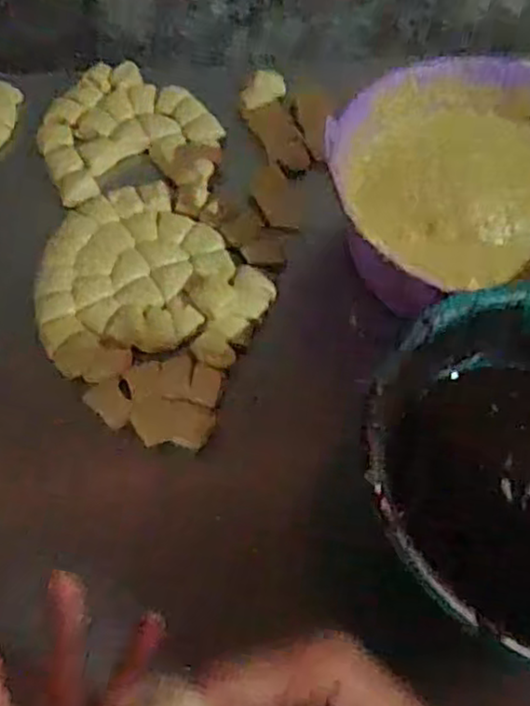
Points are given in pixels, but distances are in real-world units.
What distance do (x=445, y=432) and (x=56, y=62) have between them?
811mm

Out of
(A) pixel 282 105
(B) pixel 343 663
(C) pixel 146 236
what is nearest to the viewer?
(B) pixel 343 663

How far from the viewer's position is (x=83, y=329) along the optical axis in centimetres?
63.7

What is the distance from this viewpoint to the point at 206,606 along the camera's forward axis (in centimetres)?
58.4

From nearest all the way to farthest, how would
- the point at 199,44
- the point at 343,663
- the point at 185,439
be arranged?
the point at 343,663 < the point at 185,439 < the point at 199,44

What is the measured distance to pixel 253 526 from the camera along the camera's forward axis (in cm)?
61.5

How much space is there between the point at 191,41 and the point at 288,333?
0.65 m

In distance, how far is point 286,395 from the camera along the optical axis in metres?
0.66

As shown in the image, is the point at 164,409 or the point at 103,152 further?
the point at 103,152

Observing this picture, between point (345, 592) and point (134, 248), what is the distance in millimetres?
378

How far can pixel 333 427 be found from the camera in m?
0.65

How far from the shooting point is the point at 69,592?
305 millimetres

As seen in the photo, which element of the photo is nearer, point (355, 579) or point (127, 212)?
point (355, 579)

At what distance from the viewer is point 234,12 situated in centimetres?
109.7

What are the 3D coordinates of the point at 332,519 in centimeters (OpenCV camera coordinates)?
(6.0, 15.1, 62.9)

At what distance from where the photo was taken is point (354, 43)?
1164mm

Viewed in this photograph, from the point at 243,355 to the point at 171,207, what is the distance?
6.92 inches

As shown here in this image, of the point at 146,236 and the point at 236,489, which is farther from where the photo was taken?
the point at 146,236

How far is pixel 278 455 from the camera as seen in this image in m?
0.64

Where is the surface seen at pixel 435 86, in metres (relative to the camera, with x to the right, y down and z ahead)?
(0.167, -0.264, 0.742)

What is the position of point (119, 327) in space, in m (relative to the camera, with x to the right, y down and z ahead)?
(-0.136, -0.022, 0.647)

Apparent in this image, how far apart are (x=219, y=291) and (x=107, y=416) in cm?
16.2

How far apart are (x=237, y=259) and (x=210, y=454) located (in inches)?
7.97
